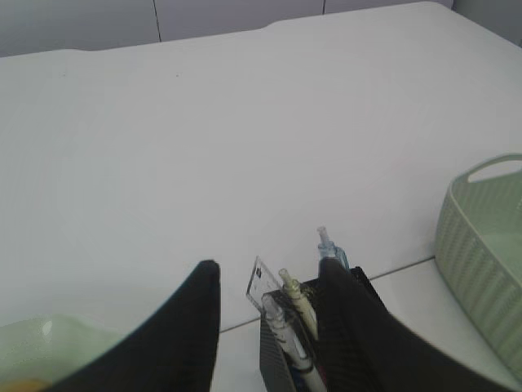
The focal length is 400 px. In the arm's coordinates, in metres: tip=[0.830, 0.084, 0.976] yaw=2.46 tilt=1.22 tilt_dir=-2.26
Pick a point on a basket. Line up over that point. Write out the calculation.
Basket: at (481, 246)
Spot straight below the gripper: below the picture
Offset right in the picture ~ 0.170 m
Offset up in the picture ~ 0.134 m
Picture right, in the arm's axes = (cos(yaw), sin(yaw)) = (cos(2.46), sin(2.46)) = (-0.777, 0.630)
Picture up, in the arm's axes = (-sin(yaw), cos(yaw)) = (-0.630, -0.777)
Move = offset right * picture right + offset up * picture up = 0.170 * (-0.777, 0.630) + 0.134 * (-0.630, -0.777) = (-0.217, 0.003) m
New position = tip + move = (0.830, 0.084) + (-0.217, 0.003) = (0.613, 0.087) m
Length of the move = sqrt((-0.217)**2 + 0.003**2) = 0.217 m
Already lined up (within 0.02 m)? 0.217 >= 0.02, so no
